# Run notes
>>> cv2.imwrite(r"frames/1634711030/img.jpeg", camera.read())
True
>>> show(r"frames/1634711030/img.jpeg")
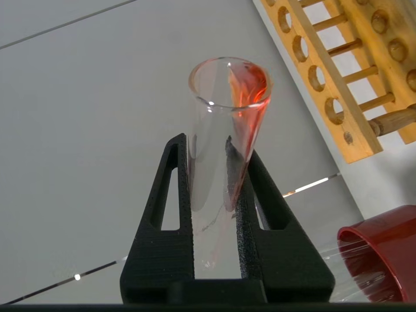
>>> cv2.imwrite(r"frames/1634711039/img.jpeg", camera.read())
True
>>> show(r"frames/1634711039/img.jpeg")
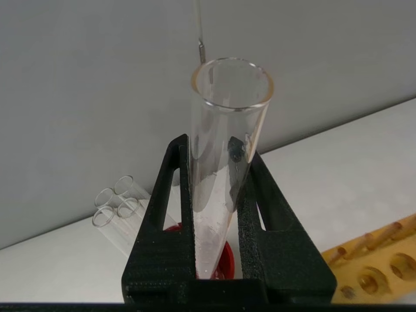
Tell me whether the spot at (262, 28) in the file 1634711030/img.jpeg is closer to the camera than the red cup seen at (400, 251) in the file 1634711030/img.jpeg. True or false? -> false
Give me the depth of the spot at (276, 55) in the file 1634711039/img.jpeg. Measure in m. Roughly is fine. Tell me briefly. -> Roughly 0.31 m.
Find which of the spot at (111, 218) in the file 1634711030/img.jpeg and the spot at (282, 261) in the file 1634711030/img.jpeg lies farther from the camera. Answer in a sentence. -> The spot at (111, 218) in the file 1634711030/img.jpeg is farther.
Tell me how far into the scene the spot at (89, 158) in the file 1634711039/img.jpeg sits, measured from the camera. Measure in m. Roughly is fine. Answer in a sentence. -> It's 0.31 m away.
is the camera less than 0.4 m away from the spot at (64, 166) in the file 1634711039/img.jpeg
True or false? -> true
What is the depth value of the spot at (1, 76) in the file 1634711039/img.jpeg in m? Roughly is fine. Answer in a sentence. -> Its depth is about 0.21 m.
